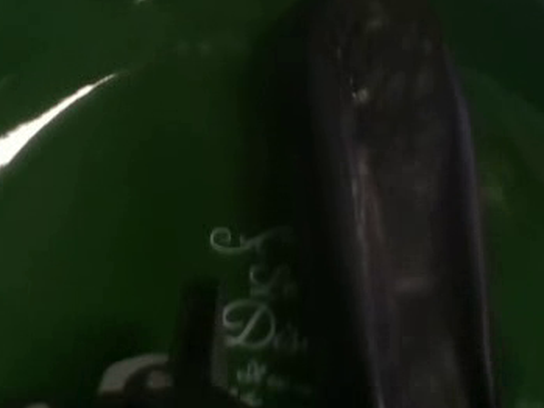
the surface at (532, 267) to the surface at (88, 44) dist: 5.0 inches
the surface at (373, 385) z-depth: 7.7 inches
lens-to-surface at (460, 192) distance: 8.4 inches
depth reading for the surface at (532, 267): 9.6 inches
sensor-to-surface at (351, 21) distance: 8.7 inches
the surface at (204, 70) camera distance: 9.5 inches
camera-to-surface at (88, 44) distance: 9.1 inches
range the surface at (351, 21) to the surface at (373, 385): 3.3 inches
